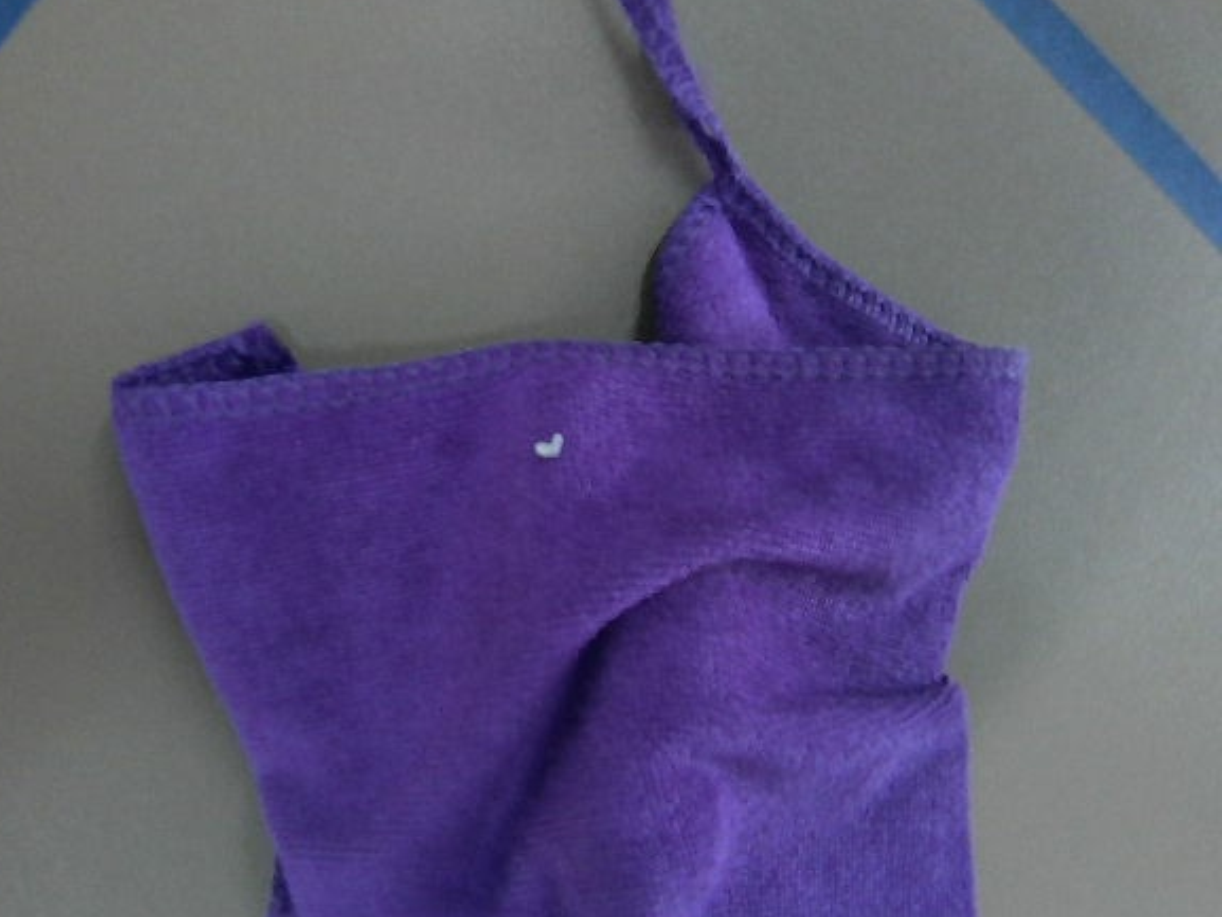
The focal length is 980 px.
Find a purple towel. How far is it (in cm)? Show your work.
Pixel: (566, 691)
Edge pixels: (136, 497), (998, 497)
Apparent span = 998 - 136 = 862 px
Real span ~ 14.7 cm
Distance = focal length * real span / apparent span = 980 * 14.7 / 862 = 16.7 cm
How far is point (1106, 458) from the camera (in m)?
0.20
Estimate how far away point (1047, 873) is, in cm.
21.4
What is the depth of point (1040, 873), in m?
0.21
